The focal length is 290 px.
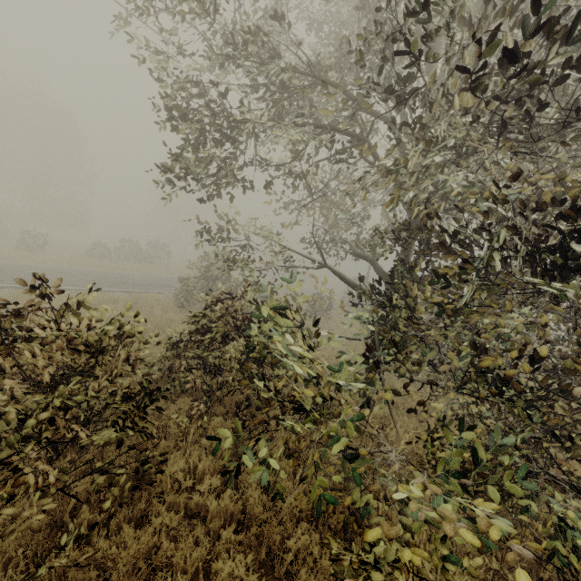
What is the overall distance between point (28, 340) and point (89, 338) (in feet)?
2.00

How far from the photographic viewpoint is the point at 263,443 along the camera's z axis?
357 centimetres

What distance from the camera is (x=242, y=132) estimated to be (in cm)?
604

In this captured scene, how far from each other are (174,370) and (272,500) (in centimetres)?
405

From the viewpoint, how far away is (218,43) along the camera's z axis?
6211mm

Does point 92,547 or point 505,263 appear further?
point 92,547

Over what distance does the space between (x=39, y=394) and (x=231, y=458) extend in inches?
129

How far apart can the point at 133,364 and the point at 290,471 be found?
3306mm

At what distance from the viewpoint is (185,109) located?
18.6ft

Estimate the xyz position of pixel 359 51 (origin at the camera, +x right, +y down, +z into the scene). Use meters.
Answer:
(0.85, -2.92, 3.54)

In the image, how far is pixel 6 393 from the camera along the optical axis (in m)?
3.01

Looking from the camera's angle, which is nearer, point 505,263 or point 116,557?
point 505,263

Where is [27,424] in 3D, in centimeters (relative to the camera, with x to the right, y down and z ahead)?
(-256, 131, 283)

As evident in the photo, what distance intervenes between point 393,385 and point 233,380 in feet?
21.6

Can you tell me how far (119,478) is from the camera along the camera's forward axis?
388 cm

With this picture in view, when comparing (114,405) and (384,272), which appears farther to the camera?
(384,272)

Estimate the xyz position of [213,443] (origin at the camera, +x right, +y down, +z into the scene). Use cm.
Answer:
(-140, 279, 530)

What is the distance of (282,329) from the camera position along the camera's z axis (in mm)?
4789

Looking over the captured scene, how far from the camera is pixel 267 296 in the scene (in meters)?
3.70

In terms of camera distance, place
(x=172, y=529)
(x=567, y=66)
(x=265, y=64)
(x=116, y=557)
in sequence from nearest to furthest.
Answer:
1. (x=567, y=66)
2. (x=116, y=557)
3. (x=172, y=529)
4. (x=265, y=64)

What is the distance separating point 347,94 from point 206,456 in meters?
7.95

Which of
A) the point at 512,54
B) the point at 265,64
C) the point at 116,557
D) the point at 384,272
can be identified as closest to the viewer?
the point at 512,54

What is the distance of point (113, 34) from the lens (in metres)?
5.51
